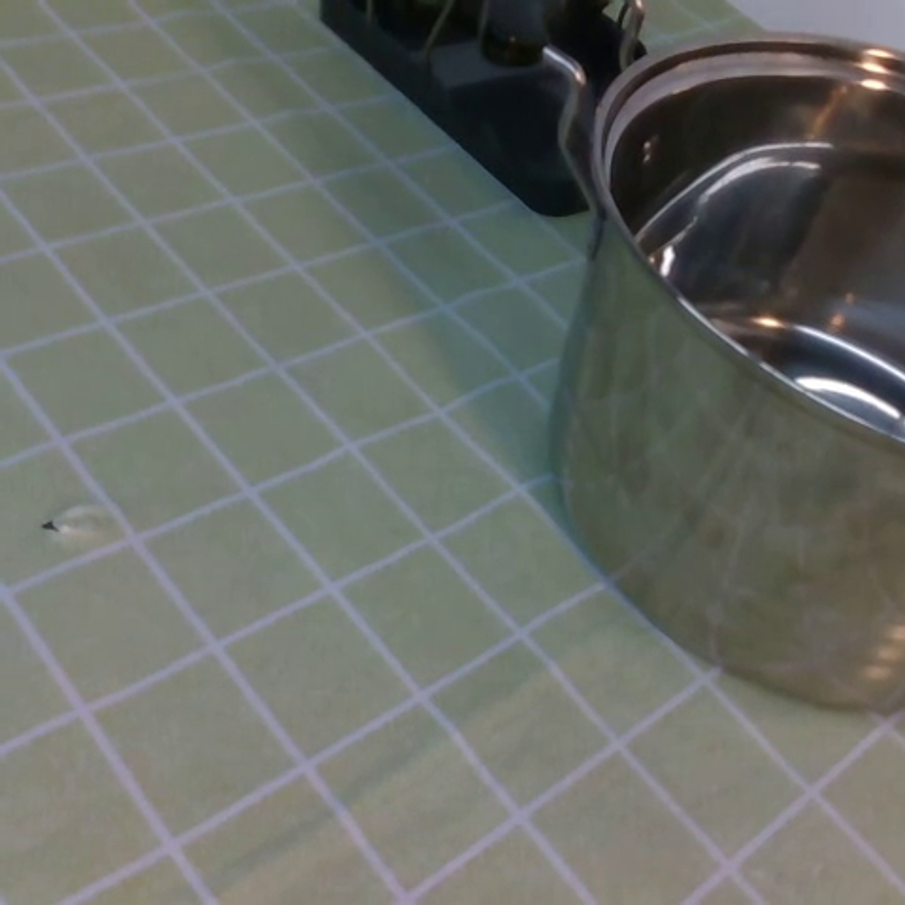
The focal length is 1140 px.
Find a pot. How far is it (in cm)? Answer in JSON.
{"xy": [881, 394], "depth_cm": 50.0}
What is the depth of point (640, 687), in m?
0.370
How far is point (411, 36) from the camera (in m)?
0.587
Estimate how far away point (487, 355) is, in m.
0.460
